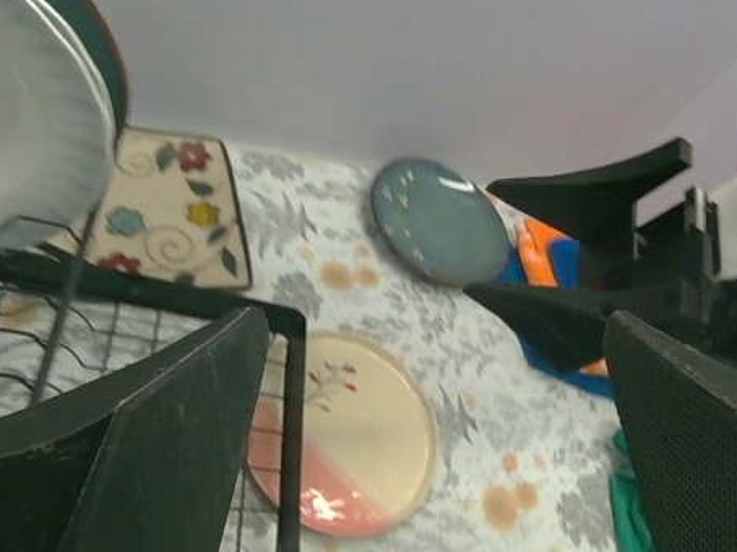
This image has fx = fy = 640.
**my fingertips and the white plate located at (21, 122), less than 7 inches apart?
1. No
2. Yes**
1. No

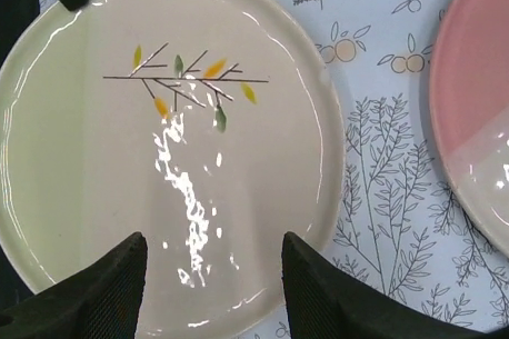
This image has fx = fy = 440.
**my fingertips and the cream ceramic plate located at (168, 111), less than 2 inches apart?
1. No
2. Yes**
1. No

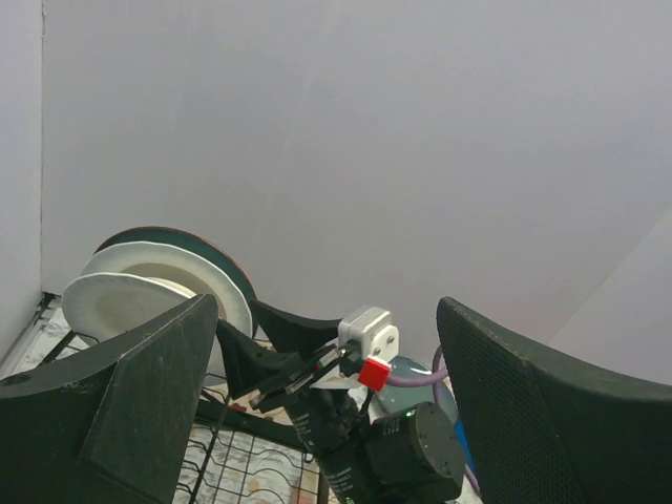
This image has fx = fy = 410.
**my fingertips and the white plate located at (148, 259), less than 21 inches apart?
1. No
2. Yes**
2. Yes

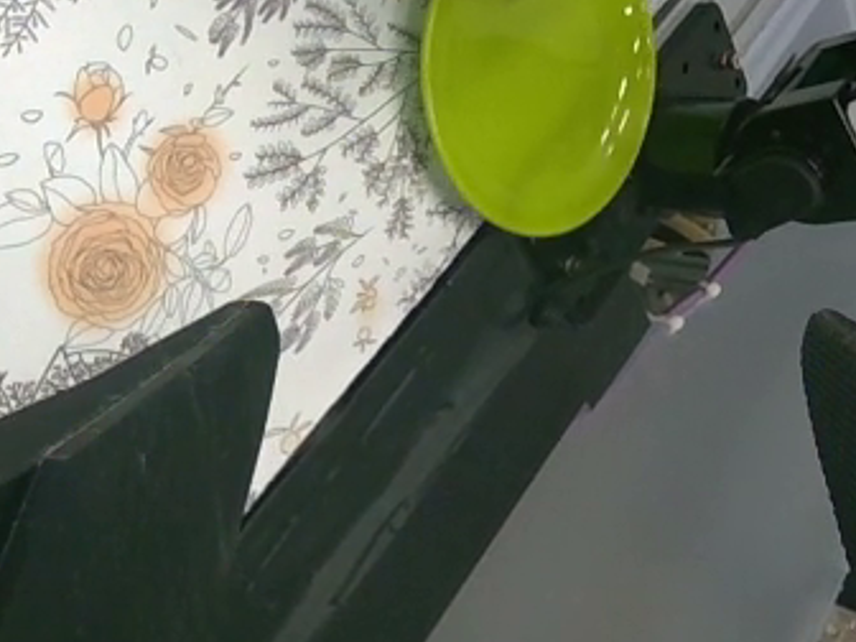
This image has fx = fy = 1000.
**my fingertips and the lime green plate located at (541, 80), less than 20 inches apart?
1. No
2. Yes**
2. Yes

